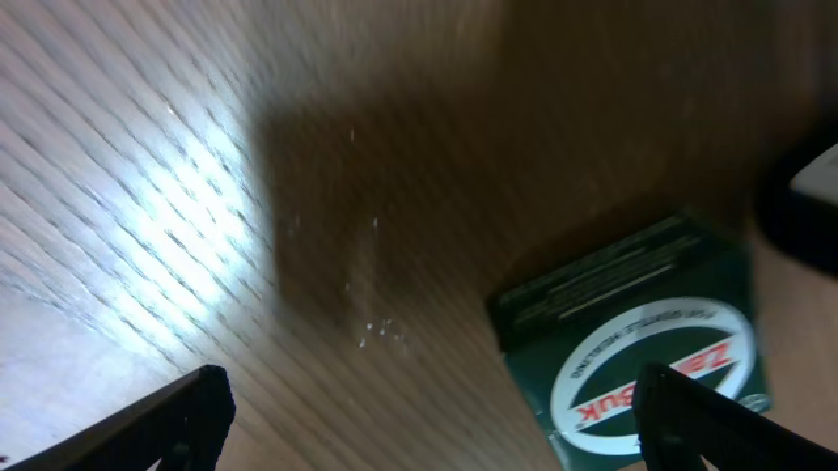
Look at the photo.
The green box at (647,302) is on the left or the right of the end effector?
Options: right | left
right
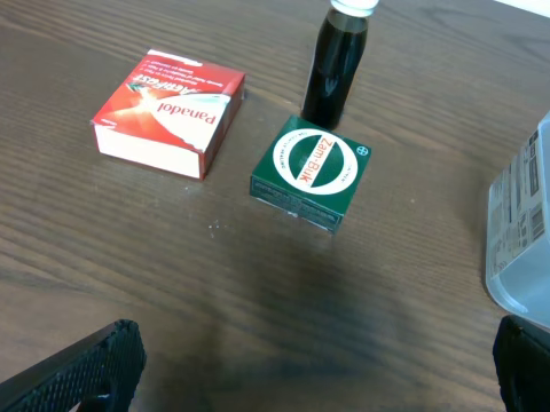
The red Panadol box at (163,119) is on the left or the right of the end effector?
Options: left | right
left
